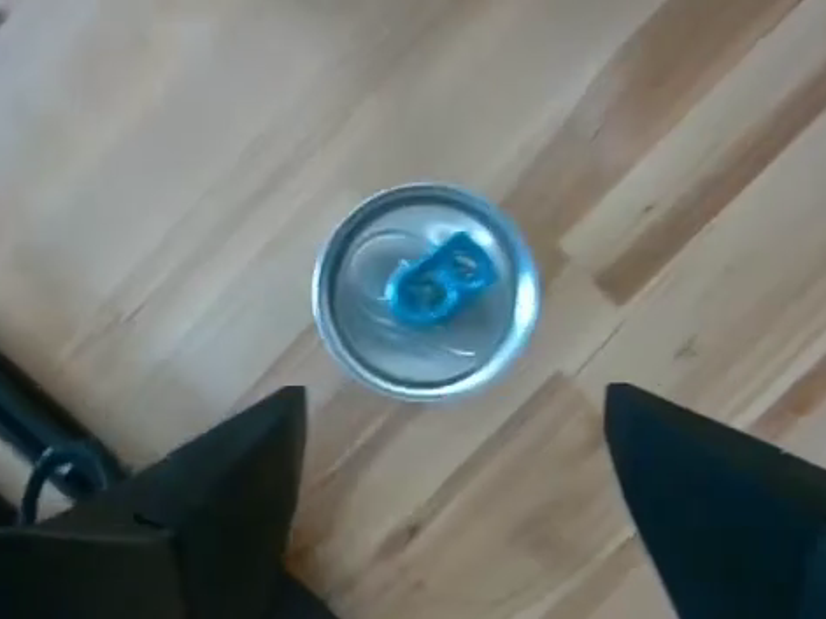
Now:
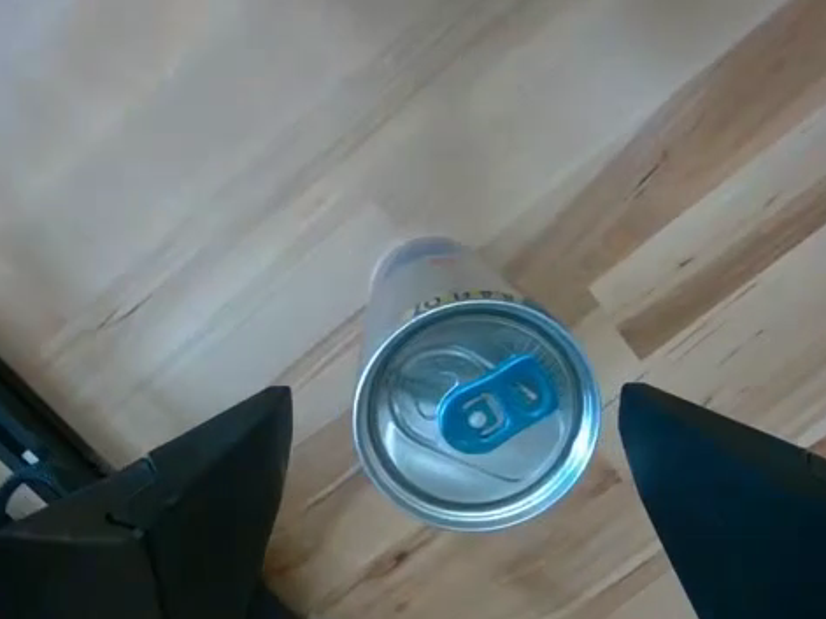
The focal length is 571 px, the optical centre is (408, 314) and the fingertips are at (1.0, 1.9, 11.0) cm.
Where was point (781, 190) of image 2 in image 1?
[722, 135]
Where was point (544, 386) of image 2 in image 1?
[481, 258]
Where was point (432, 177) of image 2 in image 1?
[398, 159]
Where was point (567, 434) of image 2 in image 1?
[509, 303]
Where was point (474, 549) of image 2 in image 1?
[485, 513]
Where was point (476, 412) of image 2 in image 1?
[424, 291]
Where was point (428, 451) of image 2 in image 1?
[392, 337]
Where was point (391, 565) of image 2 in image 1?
[405, 539]
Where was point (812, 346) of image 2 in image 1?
[781, 280]
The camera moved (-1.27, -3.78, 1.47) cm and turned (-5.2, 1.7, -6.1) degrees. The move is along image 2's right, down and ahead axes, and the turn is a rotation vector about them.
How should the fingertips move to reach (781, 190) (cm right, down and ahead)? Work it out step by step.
In image 1: (722, 135)
Lens distortion: small
Corrected for the turn = (722, 135) rotated by (5.2, -1.7, 6.1) degrees = (730, 114)
Shift in y = 114 - 190 = -76 px
Pixels from centre = 114 - 314 = -200 px
Depth = (focal length * move down - pixels from centre * move ahead) / shift = (571 * (-3.78) - (-200) * 1.47) / (-76) = (-2158.38 - (-294)) / (-76) = -1864.38 / (-76) = 24.5 cm
Right of the camera ~ 16.2 cm
Down from the camera ~ -5.4 cm
Offset = (right, down, depth) - fingertips = (16.2, -5.4, 24.5) - (1.0, 1.9, 11.0) = (15.2, -7.3, 13.5) cm
If I closed now, would that point be between the fingertips? no
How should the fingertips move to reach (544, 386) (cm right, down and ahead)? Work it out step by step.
In image 1: (481, 258)
Lens distortion: small
Corrected for the turn = (481, 258) rotated by (5.2, -1.7, 6.1) degrees = (473, 213)
Shift in y = 213 - 386 = -173 px
Pixels from centre = 213 - 314 = -101 px
Depth = (focal length * move down - pixels from centre * move ahead) / shift = (571 * (-3.78) - (-101) * 1.47) / (-173) = (-2158.38 - (-148.47)) / (-173) = -2009.91 / (-173) = 11.6 cm
Right of the camera = (x - centre x) * depth / focal length = (544 - 408) * 11.6 / 571 = 2.8 cm
Down from the camera = (y - centre y) * depth / focal length = (386 - 314) * 11.6 / 571 = 1.5 cm
Offset = (right, down, depth) - fingertips = (2.8, 1.5, 11.6) - (1.0, 1.9, 11.0) = (1.8, -0.4, 0.6) cm
If I closed now, would that point be between the fingertips? maybe
